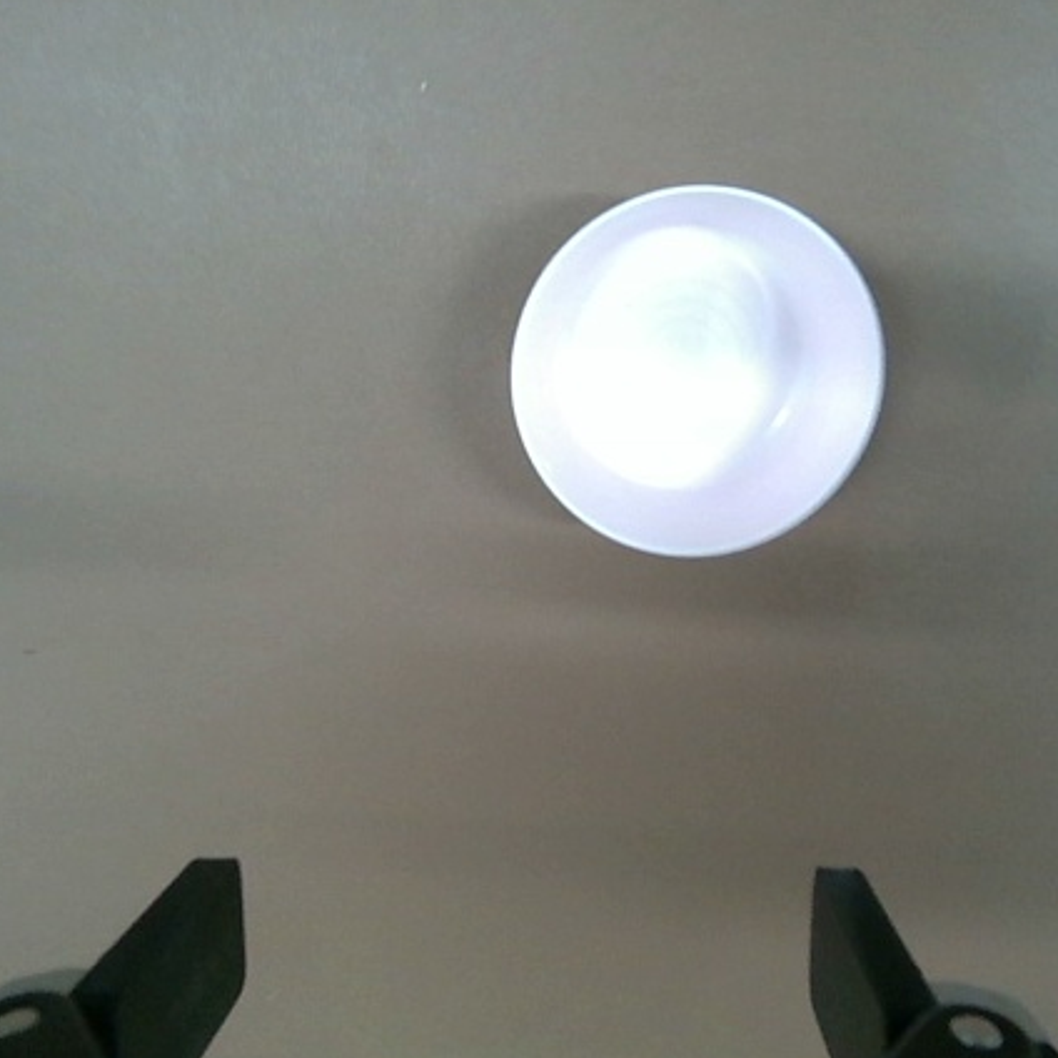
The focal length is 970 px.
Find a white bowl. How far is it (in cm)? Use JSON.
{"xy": [699, 365], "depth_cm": 34.6}
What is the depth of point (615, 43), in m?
0.325
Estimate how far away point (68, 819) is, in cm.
41.8
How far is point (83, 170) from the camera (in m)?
0.335
